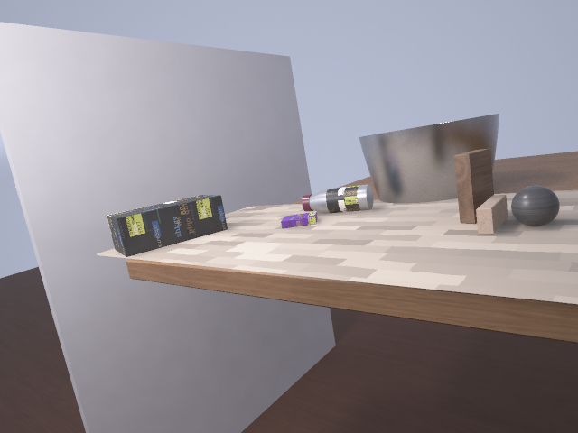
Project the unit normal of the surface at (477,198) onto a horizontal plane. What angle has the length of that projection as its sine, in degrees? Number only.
90
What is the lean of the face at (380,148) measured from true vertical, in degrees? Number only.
9
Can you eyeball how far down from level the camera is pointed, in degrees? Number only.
10
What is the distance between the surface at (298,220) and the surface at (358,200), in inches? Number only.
4
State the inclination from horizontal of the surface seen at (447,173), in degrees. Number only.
79
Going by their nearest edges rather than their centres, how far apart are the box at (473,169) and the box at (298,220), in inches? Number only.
8
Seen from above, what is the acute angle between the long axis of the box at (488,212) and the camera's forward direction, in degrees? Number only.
40
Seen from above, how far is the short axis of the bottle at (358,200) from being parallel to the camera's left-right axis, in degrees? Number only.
63
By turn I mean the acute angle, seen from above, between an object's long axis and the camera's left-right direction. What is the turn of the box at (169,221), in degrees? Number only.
34
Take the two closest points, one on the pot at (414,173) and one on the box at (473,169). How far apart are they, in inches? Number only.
5
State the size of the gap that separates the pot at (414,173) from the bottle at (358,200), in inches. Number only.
1
